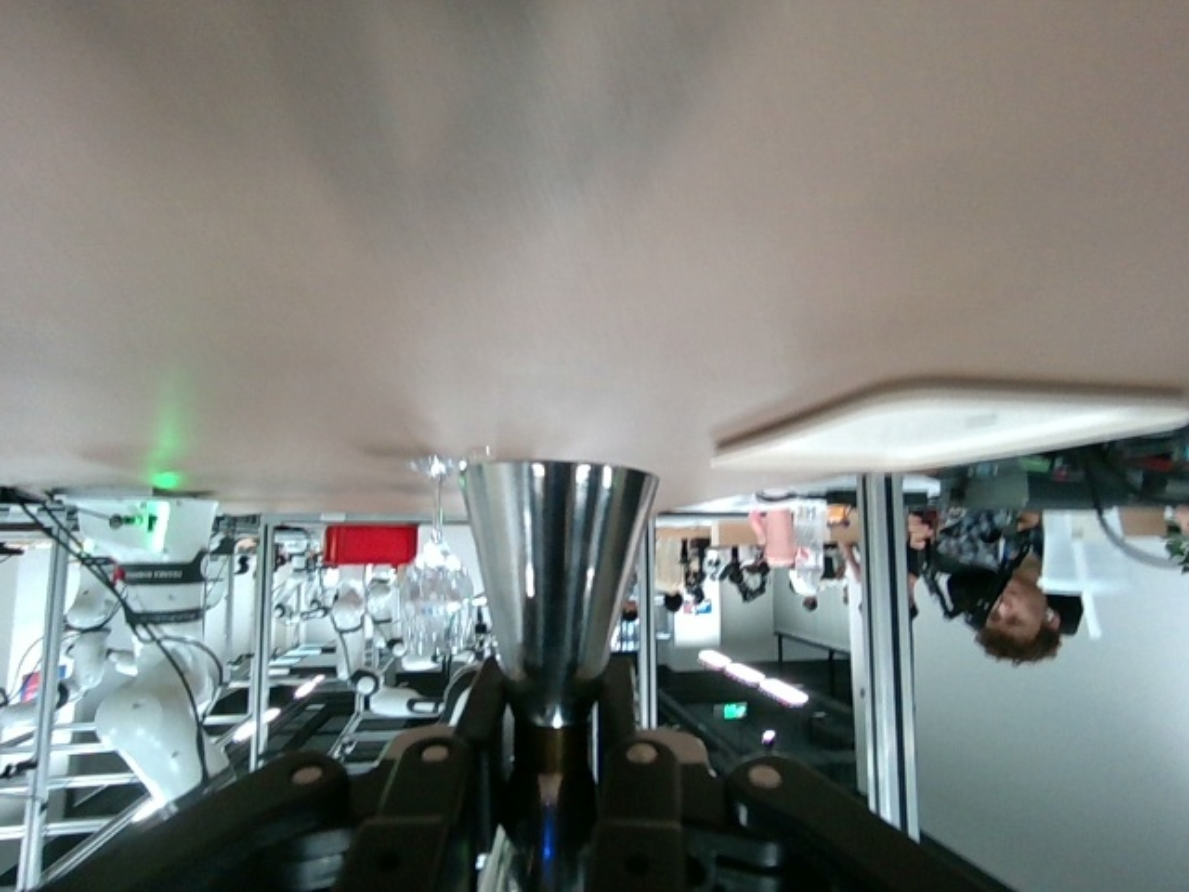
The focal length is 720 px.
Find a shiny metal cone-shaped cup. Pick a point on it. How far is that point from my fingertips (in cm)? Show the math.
Where the fingertips would meet: at (555, 726), depth ~ 16.4 cm
Shiny metal cone-shaped cup: at (554, 524), depth ~ 12.6 cm
Ahead = object depth - fingertip depth = 12.6 - 16.4 = -3.8 cm
Right of the fingertips ~ 0.2 cm
Down from the fingertips ~ -5.0 cm
Distance = sqrt(ahead**2 + right**2 + down**2) = sqrt((-3.8)**2 + 0.2**2 + (-5.0)**2) = 6.3 cm
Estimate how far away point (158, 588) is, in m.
1.151
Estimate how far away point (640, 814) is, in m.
0.096
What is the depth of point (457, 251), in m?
0.221
